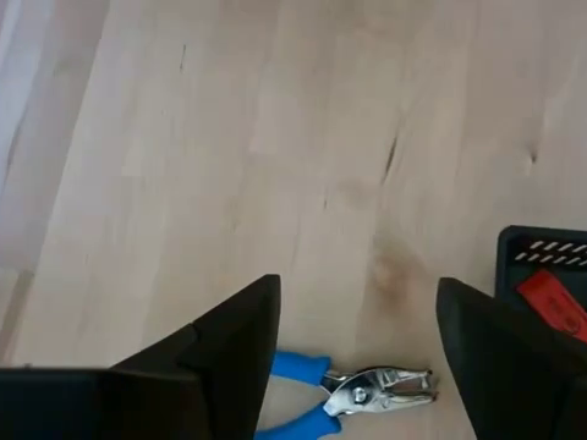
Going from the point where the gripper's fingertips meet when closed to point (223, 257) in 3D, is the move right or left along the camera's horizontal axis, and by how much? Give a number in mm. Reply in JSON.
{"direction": "left", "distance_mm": 64}

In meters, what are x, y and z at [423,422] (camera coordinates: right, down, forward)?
(0.077, 0.120, 0.227)

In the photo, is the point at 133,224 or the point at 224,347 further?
the point at 133,224

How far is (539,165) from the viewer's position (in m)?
0.239

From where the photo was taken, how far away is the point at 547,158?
0.238m

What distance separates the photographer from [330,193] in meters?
0.263

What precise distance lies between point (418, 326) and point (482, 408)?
16.5 centimetres

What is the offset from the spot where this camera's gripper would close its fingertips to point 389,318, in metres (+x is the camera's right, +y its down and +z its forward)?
(0.042, 0.041, 0.133)

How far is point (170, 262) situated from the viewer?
27.8 cm

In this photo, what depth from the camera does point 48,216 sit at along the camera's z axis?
0.996ft

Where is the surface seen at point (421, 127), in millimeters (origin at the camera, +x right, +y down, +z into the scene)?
(85, -61, 258)

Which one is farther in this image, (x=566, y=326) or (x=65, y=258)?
(x=65, y=258)

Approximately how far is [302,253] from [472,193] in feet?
0.378

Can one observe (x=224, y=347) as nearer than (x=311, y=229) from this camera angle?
Yes

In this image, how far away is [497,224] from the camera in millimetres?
238

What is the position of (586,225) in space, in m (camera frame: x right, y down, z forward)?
(0.178, 0.003, 0.227)

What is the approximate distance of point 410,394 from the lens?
0.719 ft

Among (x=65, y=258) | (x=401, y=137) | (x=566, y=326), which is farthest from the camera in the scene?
(x=65, y=258)

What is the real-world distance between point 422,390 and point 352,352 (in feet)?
0.150

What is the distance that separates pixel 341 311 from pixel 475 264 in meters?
0.088

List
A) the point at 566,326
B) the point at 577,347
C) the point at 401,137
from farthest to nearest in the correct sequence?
the point at 401,137
the point at 566,326
the point at 577,347

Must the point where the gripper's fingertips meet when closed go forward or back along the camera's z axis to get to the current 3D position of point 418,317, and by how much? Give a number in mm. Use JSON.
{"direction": "forward", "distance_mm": 130}

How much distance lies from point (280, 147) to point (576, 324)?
0.694 ft

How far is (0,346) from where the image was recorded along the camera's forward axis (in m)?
0.292

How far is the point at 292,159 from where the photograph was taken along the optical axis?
10.74 inches

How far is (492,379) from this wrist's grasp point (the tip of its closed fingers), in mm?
42

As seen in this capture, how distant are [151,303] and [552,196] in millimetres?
270
